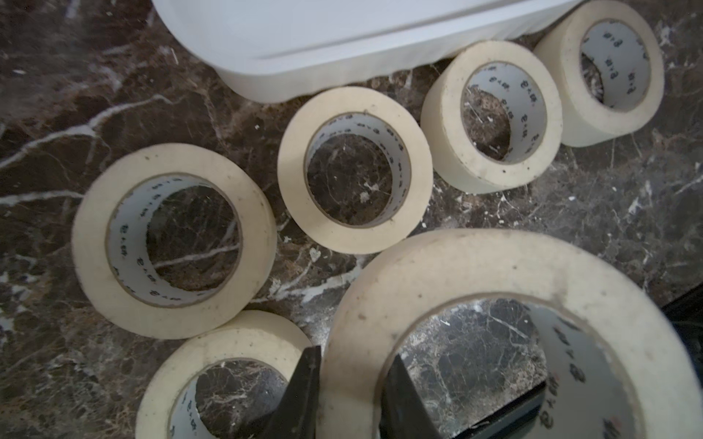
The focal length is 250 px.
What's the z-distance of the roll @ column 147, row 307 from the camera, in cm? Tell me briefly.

15.3 centimeters.

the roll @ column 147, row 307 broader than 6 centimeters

yes

